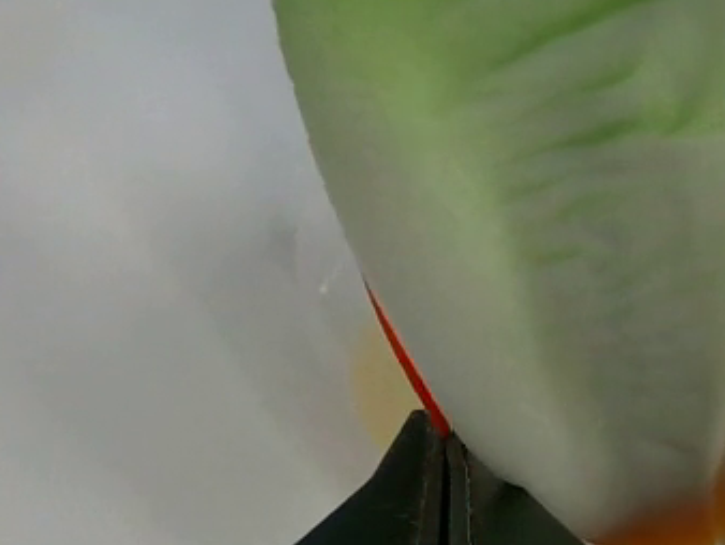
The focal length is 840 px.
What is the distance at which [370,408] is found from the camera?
0.327 m

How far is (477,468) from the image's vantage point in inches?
4.46

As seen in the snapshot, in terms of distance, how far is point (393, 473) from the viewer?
0.111 metres

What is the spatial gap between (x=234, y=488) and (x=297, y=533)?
1.12 inches

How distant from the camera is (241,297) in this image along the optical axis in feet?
1.087

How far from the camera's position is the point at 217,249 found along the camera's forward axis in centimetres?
33.5

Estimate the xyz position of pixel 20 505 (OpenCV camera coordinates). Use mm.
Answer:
(-117, 80, 295)

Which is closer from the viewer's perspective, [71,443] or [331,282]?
[71,443]

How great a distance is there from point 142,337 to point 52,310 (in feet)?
0.109

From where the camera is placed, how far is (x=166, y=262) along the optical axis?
0.330 m

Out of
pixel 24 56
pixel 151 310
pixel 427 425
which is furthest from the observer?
pixel 24 56

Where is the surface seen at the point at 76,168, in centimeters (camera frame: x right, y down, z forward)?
(-10.9, -3.9, 33.4)

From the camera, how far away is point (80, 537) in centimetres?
29.5

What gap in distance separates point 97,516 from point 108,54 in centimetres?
18.0

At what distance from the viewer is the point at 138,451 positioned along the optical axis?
1.006ft

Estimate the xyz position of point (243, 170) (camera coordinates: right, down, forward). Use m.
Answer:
(-0.047, -0.041, 0.347)

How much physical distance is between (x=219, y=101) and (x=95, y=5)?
0.063 m

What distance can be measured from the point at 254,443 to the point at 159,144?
0.124 m

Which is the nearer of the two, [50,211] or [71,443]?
[71,443]

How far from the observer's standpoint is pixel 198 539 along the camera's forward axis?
0.301 metres

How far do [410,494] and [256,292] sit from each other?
23.7cm

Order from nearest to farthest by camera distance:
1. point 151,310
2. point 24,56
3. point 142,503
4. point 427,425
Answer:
point 427,425, point 142,503, point 151,310, point 24,56

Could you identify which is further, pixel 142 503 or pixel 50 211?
pixel 50 211
